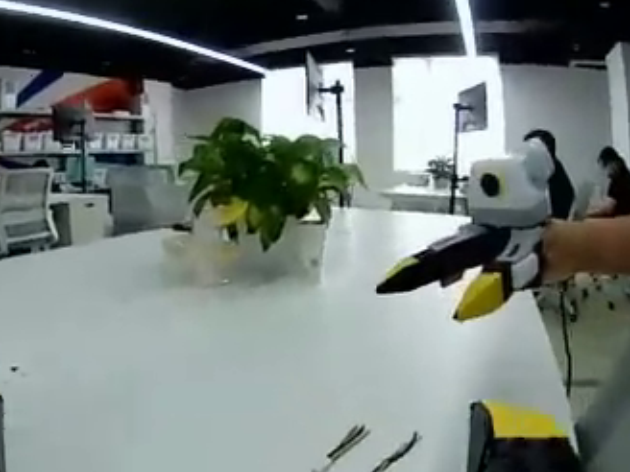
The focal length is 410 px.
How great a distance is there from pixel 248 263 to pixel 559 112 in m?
5.602

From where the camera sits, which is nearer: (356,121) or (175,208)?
(175,208)

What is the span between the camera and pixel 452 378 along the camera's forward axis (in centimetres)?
43.5

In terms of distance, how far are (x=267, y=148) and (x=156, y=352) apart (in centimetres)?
47.0

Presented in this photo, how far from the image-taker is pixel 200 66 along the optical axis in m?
6.051

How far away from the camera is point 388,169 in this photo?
5.635 metres

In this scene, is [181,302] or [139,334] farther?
[181,302]

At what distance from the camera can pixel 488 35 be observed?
4953 millimetres

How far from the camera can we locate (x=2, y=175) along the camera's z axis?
7.005 feet

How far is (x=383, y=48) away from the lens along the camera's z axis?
18.221 ft

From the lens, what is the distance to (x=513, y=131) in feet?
16.585

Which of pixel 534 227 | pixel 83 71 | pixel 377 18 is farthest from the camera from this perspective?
pixel 83 71

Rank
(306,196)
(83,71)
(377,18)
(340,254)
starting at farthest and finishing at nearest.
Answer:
(83,71) → (377,18) → (340,254) → (306,196)

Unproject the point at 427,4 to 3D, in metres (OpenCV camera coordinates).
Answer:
(1.478, -2.734, 4.216)

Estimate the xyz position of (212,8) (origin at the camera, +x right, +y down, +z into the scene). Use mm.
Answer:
(-1148, -2749, 4226)

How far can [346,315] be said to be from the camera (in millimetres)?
639

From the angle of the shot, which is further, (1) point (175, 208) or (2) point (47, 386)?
(1) point (175, 208)

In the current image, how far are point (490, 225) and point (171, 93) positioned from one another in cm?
689.1

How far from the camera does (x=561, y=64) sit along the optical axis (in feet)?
15.273

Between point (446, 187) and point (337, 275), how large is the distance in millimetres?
3385

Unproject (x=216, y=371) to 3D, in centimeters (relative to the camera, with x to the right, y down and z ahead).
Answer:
(-11.0, 15.9, 44.3)

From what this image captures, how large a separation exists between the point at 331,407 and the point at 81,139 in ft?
14.012

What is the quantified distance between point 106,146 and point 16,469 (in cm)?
604.7
